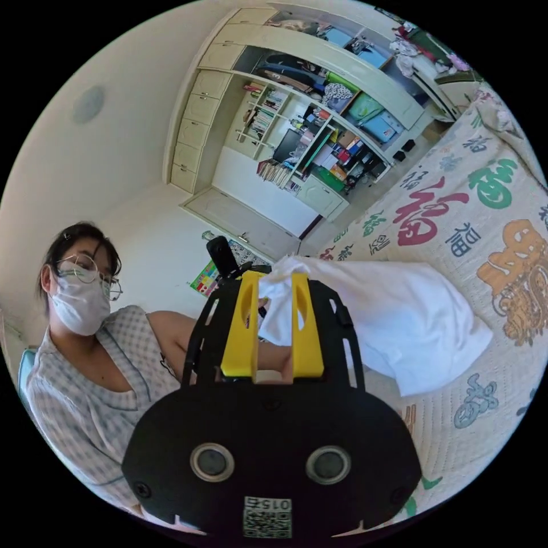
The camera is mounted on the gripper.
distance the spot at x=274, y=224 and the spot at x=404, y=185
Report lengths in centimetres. 277 centimetres
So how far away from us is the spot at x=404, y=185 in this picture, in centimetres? 37 centimetres
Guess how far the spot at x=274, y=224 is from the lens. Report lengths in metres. 3.02 metres
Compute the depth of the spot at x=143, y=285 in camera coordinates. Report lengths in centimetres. 149 centimetres
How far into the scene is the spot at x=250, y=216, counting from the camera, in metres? 2.84 metres
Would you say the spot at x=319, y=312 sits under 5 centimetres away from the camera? Nope
